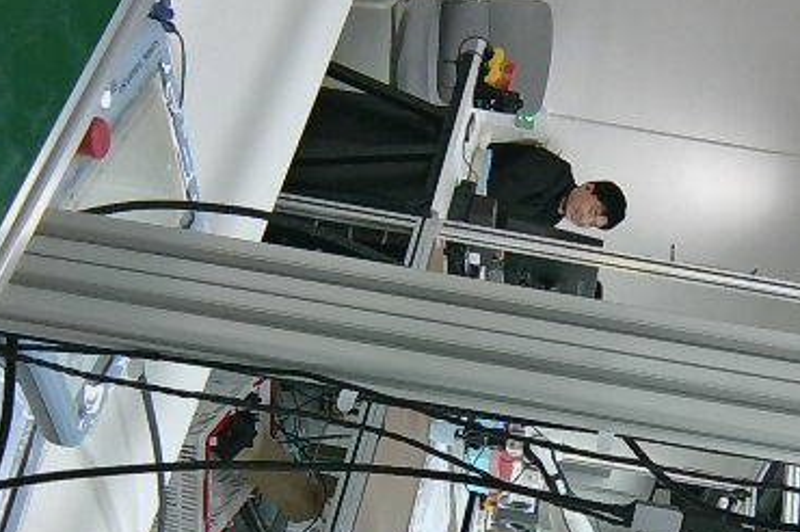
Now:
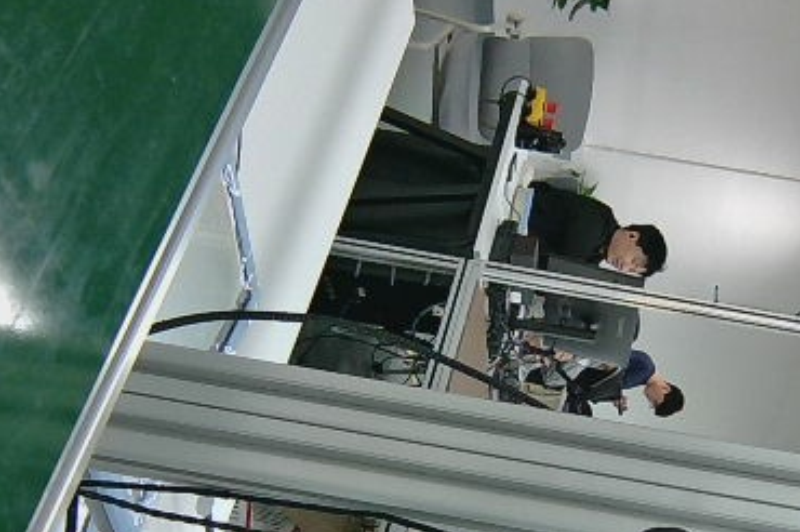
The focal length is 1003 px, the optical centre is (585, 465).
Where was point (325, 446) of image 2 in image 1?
[246, 308]
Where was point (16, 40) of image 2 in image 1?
out of view
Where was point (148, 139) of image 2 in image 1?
out of view
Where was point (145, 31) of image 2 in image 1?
out of view
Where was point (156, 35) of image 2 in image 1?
out of view
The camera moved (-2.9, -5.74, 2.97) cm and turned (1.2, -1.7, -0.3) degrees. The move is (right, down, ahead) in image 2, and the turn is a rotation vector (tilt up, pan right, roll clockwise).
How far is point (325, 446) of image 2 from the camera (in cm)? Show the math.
Match in image 1: (246, 308)
Lens distortion: small
Corrected for the turn = (246, 308) rotated by (-1.2, 1.7, 0.3) degrees = (281, 329)
Parallax in y = 329 − 446 = -117 px
Pixels from centre = 329 − 465 = -136 px
Depth = (focal length × move down − pixels from centre × move ahead) / parallax = (1003 × (-5.74) − (-136) × 2.97) / (-117) = (-5757.22 − (-403.92)) / (-117) = -5353.3 / (-117) = 45.8 cm
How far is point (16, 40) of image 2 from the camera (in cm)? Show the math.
Match in image 1: out of view, so can't triangulate
Depth ≈ 23.7 cm
